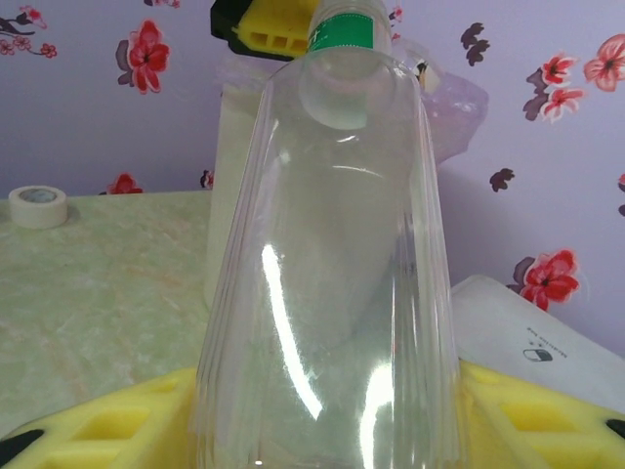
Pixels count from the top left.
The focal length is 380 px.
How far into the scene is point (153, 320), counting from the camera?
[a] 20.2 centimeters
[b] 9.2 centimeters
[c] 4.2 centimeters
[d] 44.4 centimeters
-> [d]
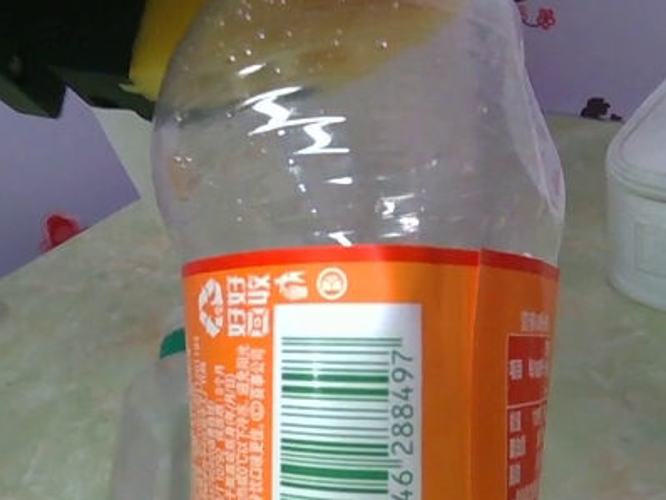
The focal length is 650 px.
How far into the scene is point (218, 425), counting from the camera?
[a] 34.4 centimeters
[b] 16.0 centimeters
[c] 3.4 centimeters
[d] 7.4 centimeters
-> [d]
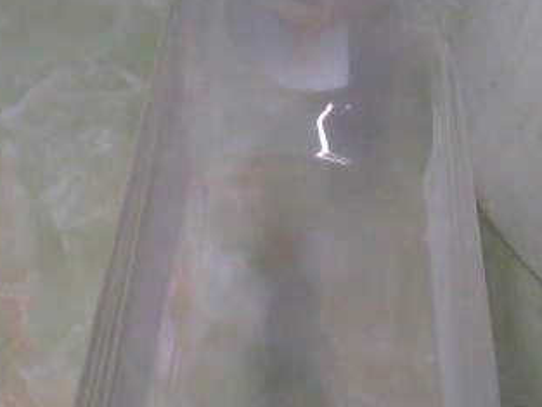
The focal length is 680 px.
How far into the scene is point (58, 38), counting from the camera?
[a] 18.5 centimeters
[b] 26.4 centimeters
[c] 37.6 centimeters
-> [b]
